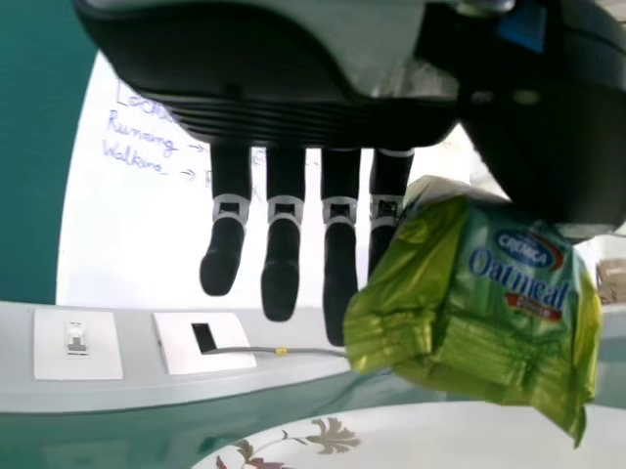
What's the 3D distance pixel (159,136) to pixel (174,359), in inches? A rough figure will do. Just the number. 11
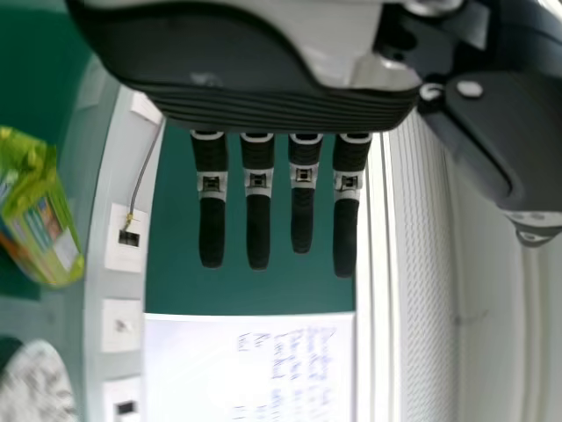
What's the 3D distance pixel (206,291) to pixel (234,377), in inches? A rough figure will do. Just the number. 7
